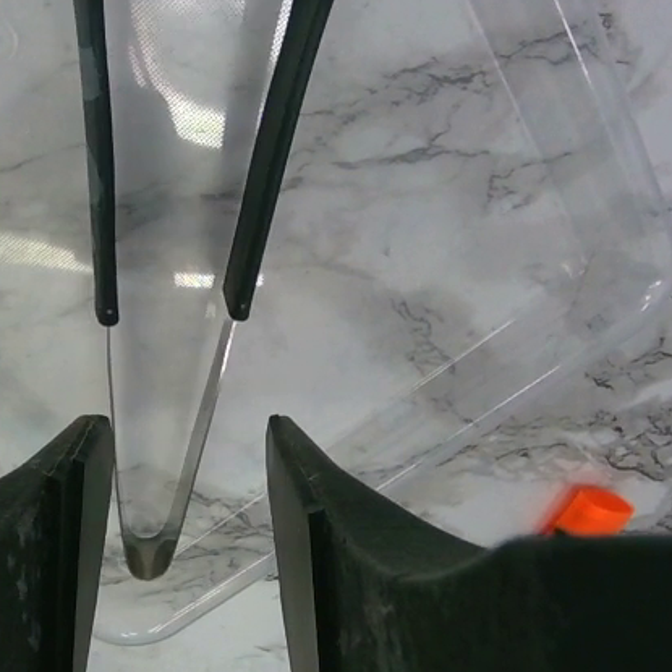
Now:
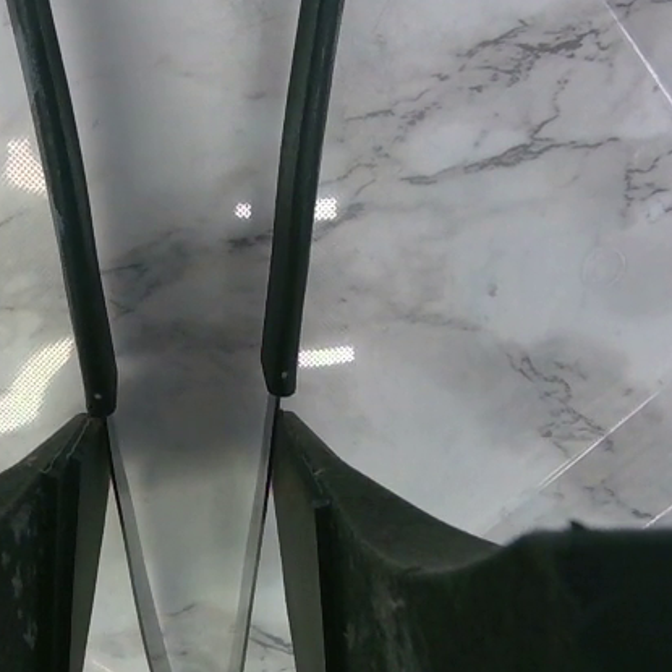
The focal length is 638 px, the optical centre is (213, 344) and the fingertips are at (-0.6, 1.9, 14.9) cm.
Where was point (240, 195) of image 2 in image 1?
[213, 161]
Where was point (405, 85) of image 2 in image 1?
[345, 93]
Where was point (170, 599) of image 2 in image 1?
[127, 459]
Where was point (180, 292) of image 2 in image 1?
[159, 229]
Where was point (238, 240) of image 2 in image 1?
[208, 195]
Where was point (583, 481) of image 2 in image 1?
[432, 394]
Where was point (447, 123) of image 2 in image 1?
[371, 126]
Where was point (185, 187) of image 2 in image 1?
[172, 151]
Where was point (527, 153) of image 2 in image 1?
[424, 154]
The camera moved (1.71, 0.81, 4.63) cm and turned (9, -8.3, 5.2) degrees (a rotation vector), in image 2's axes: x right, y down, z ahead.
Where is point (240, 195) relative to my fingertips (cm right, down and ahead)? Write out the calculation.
In image 1: (213, 161)
Lens distortion: small
Corrected for the turn = (213, 161) rotated by (-9, 8.3, -5.2) degrees = (293, 261)
Disparity in y = 261 − 195 = 66 px
Pixels from centre = 261 − 344 = -83 px
Depth = (focal length × move down − pixels from centre × move ahead) / disparity = (638 × 0.81 − (-83) × 4.63) / 66 = (516.78 − (-384.29)) / 66 = 901.07 / 66 = 13.7 cm
Right of the camera = (x − centre x) × depth / focal length = (240 − 213) × 13.7 / 638 = 0.6 cm
Down from the camera = (y − centre y) × depth / focal length = (195 − 344) × 13.7 / 638 = -3.2 cm
From the fingertips = (right, down, depth) − fingertips = (0.6, -3.2, 13.7) − (-0.6, 1.9, 14.9) = (1.2, -5.1, -1.2) cm
Between the fingers? no
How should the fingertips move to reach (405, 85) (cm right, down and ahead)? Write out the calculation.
In image 1: (345, 93)
Lens distortion: small
Corrected for the turn = (345, 93) rotated by (-9, 8.3, -5.2) degrees = (417, 181)
Disparity in y = 181 − 85 = 96 px
Pixels from centre = 181 − 344 = -163 px
Depth = (focal length × move down − pixels from centre × move ahead) / disparity = (638 × 0.81 − (-163) × 4.63) / 96 = (516.78 − (-754.69)) / 96 = 1271.47 / 96 = 13.2 cm
Right of the camera = (x − centre x) × depth / focal length = (405 − 213) × 13.2 / 638 = 4.0 cm
Down from the camera = (y − centre y) × depth / focal length = (85 − 344) × 13.2 / 638 = -5.4 cm
From the fingertips = (right, down, depth) − fingertips = (4.0, -5.4, 13.2) − (-0.6, 1.9, 14.9) = (4.6, -7.3, -1.7) cm
Between the fingers? no
